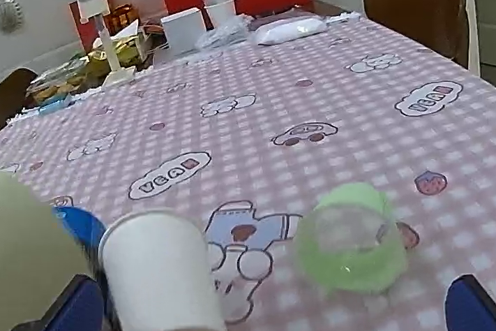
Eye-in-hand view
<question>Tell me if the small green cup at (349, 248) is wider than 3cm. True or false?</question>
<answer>true</answer>
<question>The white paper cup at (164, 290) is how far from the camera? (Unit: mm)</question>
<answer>About 213mm.</answer>
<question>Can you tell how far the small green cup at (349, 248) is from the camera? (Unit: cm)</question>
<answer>About 28cm.</answer>
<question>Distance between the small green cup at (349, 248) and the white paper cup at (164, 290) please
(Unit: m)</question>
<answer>They're about 0.13m apart.</answer>
